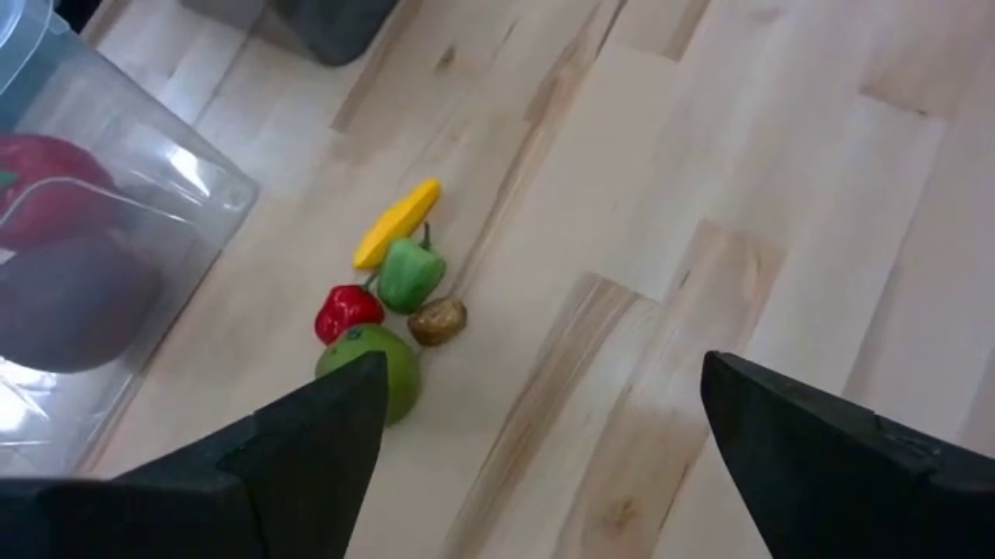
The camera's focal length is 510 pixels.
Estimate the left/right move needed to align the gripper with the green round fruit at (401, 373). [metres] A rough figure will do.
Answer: 0.06 m to the left.
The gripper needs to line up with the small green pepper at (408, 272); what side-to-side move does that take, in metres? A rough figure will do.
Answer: 0.06 m to the left.
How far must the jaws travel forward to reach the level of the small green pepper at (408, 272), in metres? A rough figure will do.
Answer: 0.14 m.
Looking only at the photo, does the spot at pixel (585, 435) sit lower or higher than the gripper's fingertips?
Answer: Lower.
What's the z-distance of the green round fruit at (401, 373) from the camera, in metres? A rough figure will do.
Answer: 0.23 m.
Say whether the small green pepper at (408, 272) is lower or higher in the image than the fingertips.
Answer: Higher.
